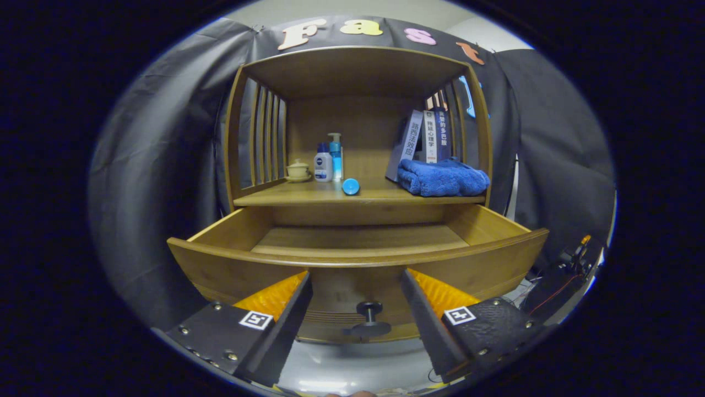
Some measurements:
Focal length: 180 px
Which is nearer in depth, the blue pump bottle seen at x=335, y=156 or the folded blue towel seen at x=442, y=177?
The folded blue towel

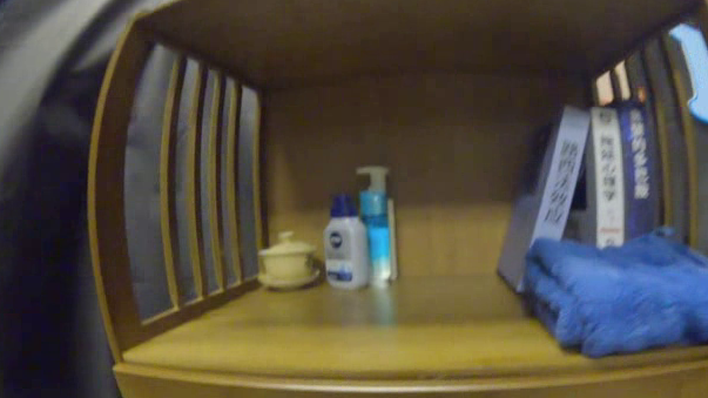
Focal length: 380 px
Which is nearer in depth, the lidded cup seen at x=288, y=261 or pixel x=496, y=17?
Pixel x=496, y=17

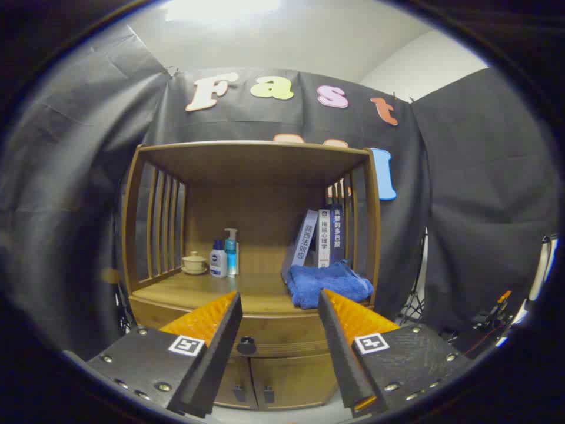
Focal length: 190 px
Which is nearer in depth, the small lidded cup seen at x=194, y=262 or the countertop seen at x=208, y=291?
The countertop

